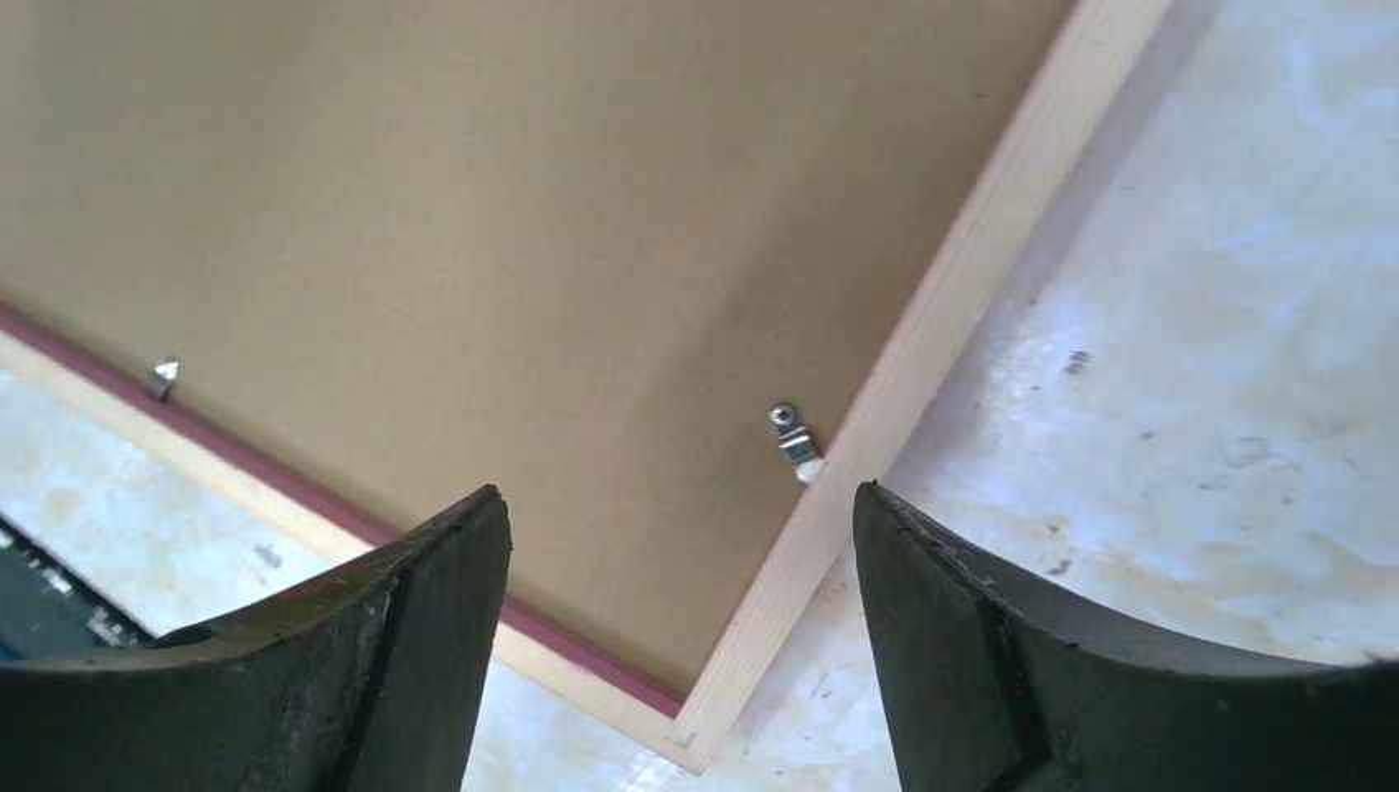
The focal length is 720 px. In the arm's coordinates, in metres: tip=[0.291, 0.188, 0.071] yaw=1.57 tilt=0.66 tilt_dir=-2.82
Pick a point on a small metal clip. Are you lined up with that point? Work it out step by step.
Small metal clip: at (794, 443)
Spot straight below the gripper: (732, 425)
Gap right in the picture ≈ 0.018 m
Gap up in the picture ≈ -0.003 m
Picture right, in the arm's axes = (cos(yaw), sin(yaw)) = (cos(1.57), sin(1.57)) = (0.001, 1.000)
Picture up, in the arm's axes = (-sin(yaw), cos(yaw)) = (-1.000, 0.001)
Move = gap right · picture right + gap up · picture up = 0.018 · (0.001, 1.000) + (-0.003) · (-1.000, 0.001) = (0.003, 0.018) m
Target = tip + move = (0.291, 0.188) + (0.003, 0.018) = (0.294, 0.206) m
Distance to move = √(0.003² + 0.018²) = 0.018 m
Lined up (within 0.02 m)? 0.018 < 0.02, so yes
